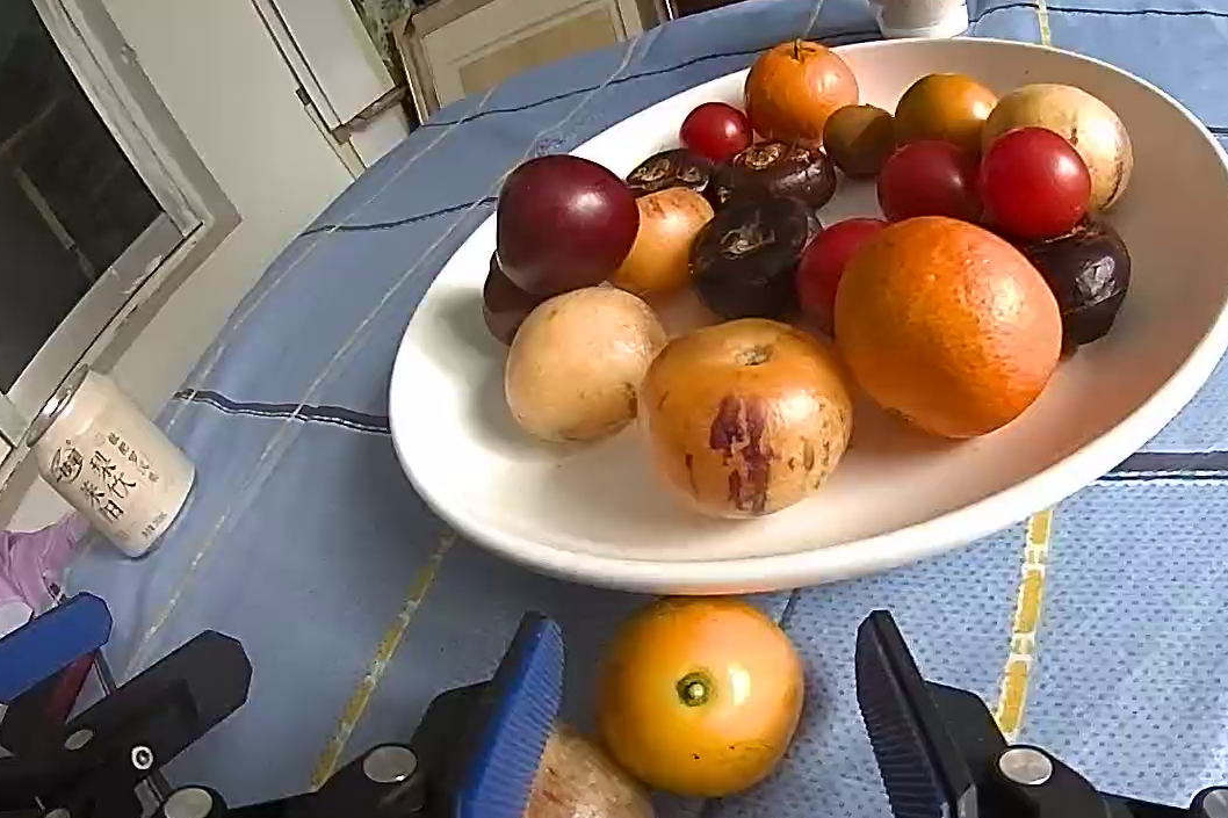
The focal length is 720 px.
- If you spun the picture half a turn, which of the red tomato at (716, 130) or the orange tomato at (696, 680) would sit lower in the frame?
A. the red tomato
B. the orange tomato
- A
- If the gripper ignored the item closer to the image's bottom edge, which of the orange tomato at (696, 680) or the orange-yellow fruit at (948, 324) would it pick?
A. the orange tomato
B. the orange-yellow fruit
- B
- Is it correct to say that the red tomato at (716, 130) sits farther from the camera than the orange tomato at (696, 680)?
A. no
B. yes
- B
- To shift the view from the orange-yellow fruit at (948, 324) toward the red tomato at (716, 130), should the camera pan right or left?
A. right
B. left
- B
- In a depth visualization where nearer surfaces are drawn brighter, which would appear darker, the orange-yellow fruit at (948, 324) or the red tomato at (716, 130)?
A. the red tomato
B. the orange-yellow fruit
- A
- Of two statements, 'the orange-yellow fruit at (948, 324) is left of the centre' and 'the orange-yellow fruit at (948, 324) is right of the centre', which is false, the first or the second?
A. the second
B. the first
- B
